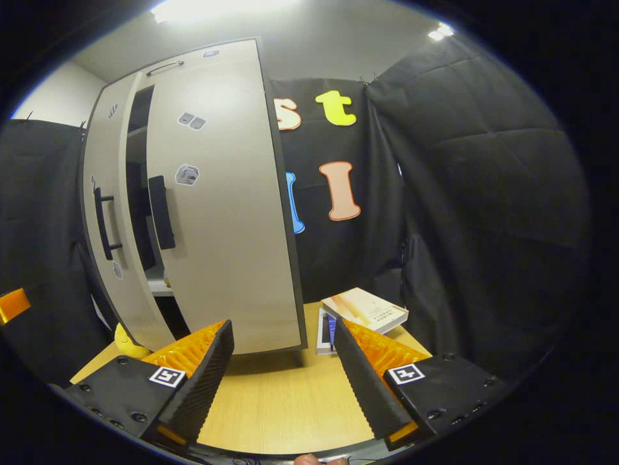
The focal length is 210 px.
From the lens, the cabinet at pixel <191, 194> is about 11.5 inches away.
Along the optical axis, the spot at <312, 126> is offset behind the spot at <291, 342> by 19.3 inches.
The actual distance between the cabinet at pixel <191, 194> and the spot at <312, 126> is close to 32.5 inches.
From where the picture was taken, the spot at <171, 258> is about 11.4 inches away.
